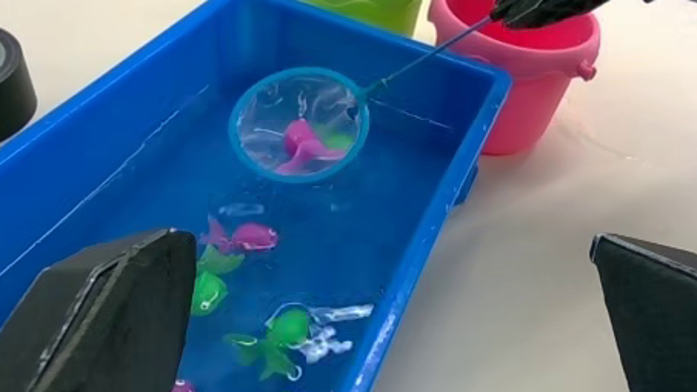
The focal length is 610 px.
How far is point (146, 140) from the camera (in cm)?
35.1
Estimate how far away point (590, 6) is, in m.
0.306
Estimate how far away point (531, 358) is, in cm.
31.6
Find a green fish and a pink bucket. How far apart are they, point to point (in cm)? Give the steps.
Green fish: at (211, 291), depth ≈ 29.5 cm
Pink bucket: at (542, 60), depth ≈ 35.4 cm
Offset in the image plane ≈ 21.9 cm
Depth offset = 35.4 - 29.5 = 5.9 cm
Total distance = √(offset in the image plane² + depth offset²) = √(21.9² + 5.9²) = 22.7 cm
